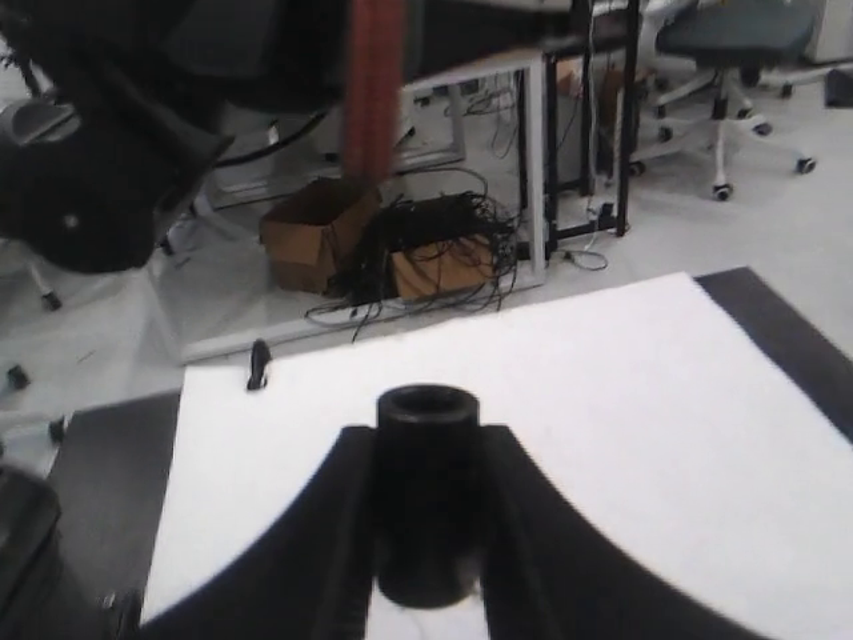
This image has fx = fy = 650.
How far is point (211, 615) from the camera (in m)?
0.063
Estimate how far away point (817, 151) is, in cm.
244.5
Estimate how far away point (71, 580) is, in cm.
54.7
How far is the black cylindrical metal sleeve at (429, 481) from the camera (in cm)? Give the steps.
Physical span ~ 3.6 cm
Opposite edges: (429, 384), (429, 608)
Span in pixels = 608 - 384 = 224 px
Depth = focal length * physical span / span in pixels = 650 * 3.6 / 224 = 10.4 cm
